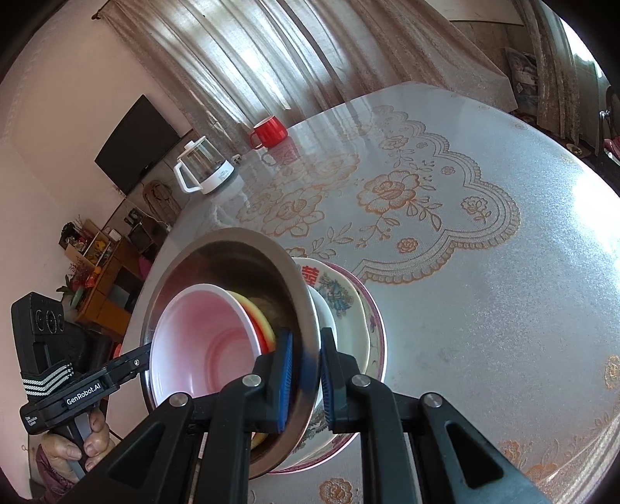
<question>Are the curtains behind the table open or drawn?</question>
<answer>The curtains behind the table are drawn, with light showing through them.</answer>
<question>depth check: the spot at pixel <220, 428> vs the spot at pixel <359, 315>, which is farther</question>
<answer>the spot at pixel <359, 315></answer>
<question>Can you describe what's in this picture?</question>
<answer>A black gripper is at a stack of nested bowls and plates on a table with a floral-patterned cover, with a glass jug and a mug further back and another hand-held gripper at the left.</answer>
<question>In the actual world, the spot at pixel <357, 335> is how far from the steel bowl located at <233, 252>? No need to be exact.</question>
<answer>11 centimetres</answer>
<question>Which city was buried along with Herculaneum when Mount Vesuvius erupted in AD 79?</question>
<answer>Pompeii</answer>
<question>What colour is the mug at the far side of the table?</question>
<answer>The mug is red.</answer>
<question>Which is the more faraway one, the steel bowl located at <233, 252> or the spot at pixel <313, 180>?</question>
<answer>the spot at pixel <313, 180></answer>
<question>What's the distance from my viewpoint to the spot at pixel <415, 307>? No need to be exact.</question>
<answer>19 centimetres</answer>
